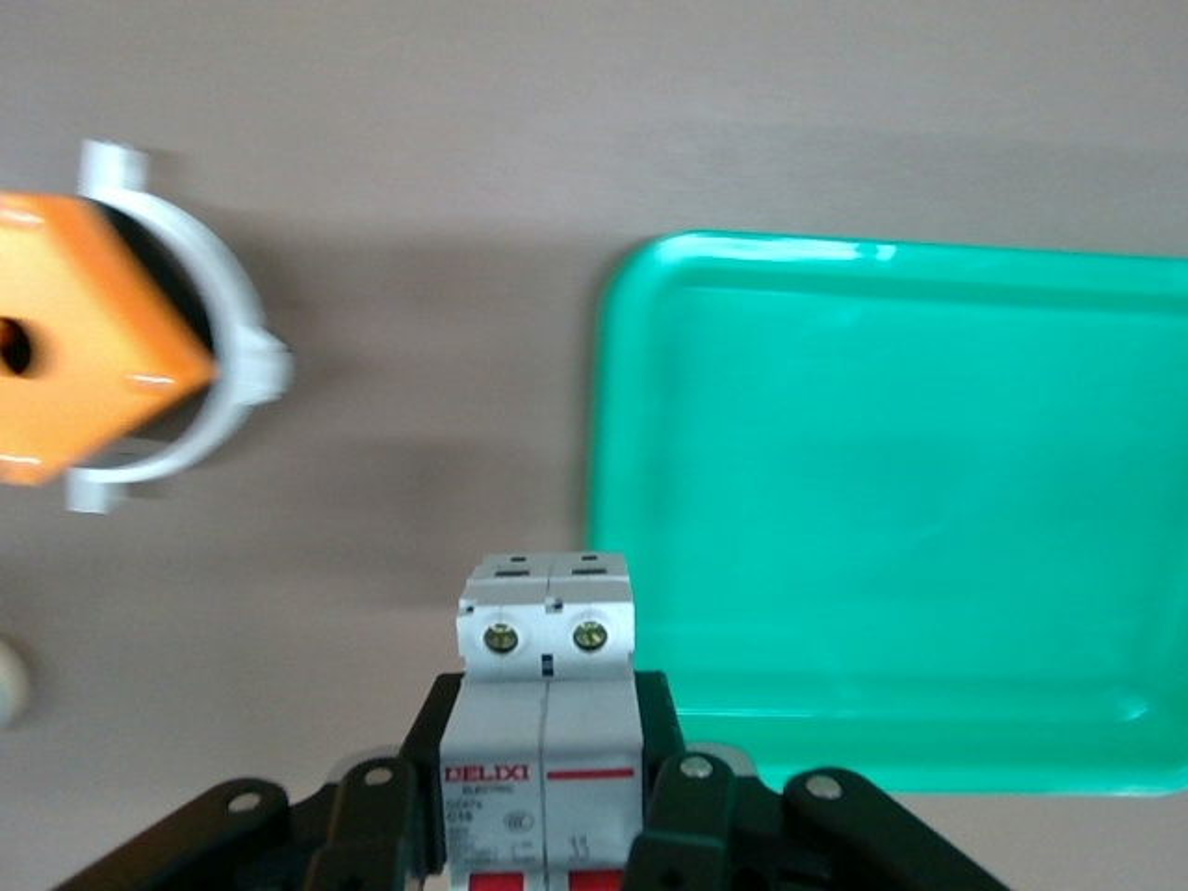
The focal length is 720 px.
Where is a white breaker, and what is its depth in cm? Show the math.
Pixel: (542, 743)
Edges: (450, 721), (639, 721)
Apparent span = 639 − 450 = 189 px
Physical span ≈ 3.5 cm
Depth = focal length × physical span / apparent span = 720 × 3.5 / 189 = 13.3 cm
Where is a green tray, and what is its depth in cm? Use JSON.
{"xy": [888, 464], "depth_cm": 33.5}
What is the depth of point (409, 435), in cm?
32.2
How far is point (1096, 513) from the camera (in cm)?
34.7
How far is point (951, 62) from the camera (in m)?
0.286
